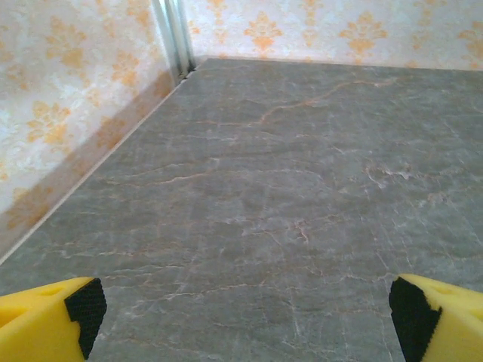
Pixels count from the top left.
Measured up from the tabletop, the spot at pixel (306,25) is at 1.9 inches.
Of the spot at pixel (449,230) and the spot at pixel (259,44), the spot at pixel (259,44) is higher.
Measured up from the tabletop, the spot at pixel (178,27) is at 2.0 inches.
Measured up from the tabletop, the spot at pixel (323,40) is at 1.1 inches.
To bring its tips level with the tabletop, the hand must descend 4.1 inches.
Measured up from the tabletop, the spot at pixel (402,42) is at 1.1 inches.
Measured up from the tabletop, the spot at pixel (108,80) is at 1.5 inches.
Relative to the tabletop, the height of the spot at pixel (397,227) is 0.0 inches.
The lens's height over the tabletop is 7.6 inches.
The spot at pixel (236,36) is 1.2 inches above the tabletop.
